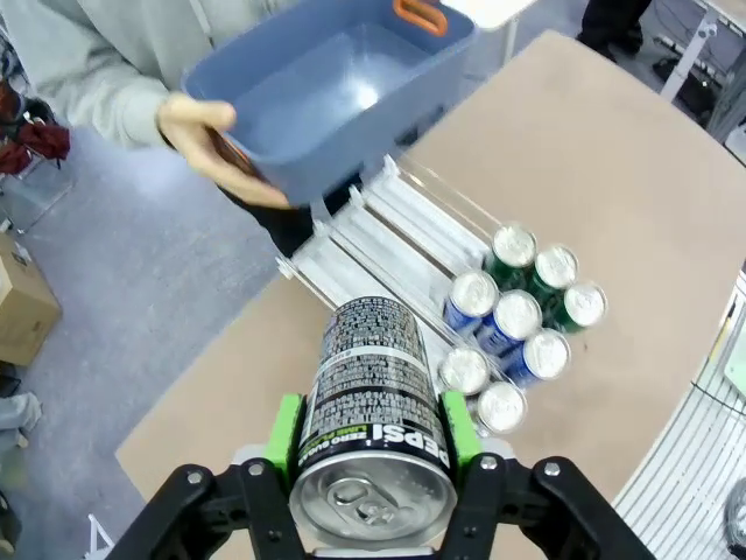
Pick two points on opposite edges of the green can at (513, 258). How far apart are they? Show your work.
Actual size ≈ 4.7 cm
Edges: (490, 249), (530, 265)
Size in pixels = √((530 - 490)² + (265 - 249)²) = 43 px
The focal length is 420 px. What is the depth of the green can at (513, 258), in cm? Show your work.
Depth = focal length × actual size / size in pixels = 420 × 4.7 / 43 = 45.9 cm
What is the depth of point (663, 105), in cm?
66.6
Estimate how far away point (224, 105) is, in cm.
32.6
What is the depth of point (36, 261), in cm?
173.0
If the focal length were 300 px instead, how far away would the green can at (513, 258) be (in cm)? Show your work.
Depth = focal length × actual size / size in pixels = 300 × 4.7 / 43 = 32.8 cm
